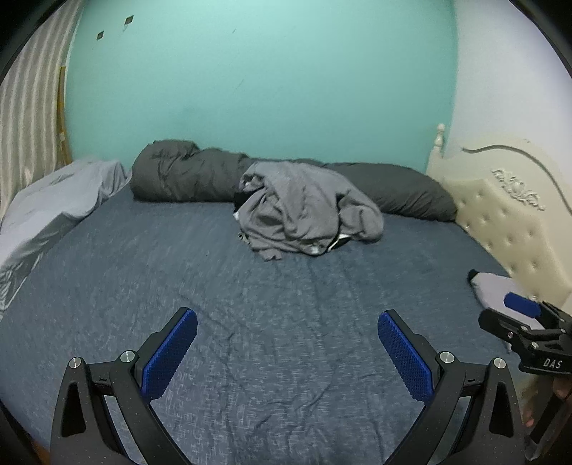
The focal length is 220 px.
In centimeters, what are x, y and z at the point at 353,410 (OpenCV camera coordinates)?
(12.4, 32.0, 31.6)

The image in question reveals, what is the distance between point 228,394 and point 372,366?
0.988 ft

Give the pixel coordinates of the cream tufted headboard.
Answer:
[507,214]

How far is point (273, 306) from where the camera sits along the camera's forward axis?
0.516 meters

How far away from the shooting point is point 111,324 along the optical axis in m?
0.362

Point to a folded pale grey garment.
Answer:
(496, 286)

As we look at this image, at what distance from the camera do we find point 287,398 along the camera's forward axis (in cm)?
33.7

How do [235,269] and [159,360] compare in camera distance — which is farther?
[235,269]

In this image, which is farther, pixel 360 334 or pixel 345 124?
pixel 345 124

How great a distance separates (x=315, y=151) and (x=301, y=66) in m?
0.528

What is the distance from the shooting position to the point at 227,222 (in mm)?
805

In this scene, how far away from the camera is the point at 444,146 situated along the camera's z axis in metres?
1.134

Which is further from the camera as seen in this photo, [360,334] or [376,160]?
[376,160]

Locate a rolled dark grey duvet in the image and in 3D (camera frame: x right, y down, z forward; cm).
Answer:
[179, 175], at (-46.8, -28.7, 84.4)

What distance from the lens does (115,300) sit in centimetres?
42.2

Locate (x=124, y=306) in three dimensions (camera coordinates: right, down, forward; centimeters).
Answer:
(-40.2, 15.8, 41.7)

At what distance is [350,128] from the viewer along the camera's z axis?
115.0cm

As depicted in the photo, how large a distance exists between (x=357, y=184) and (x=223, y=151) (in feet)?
2.298

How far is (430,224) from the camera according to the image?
100.4cm

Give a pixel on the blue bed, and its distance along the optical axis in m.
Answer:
(179,278), 0.538 m

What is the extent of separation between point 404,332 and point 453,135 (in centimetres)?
161.0
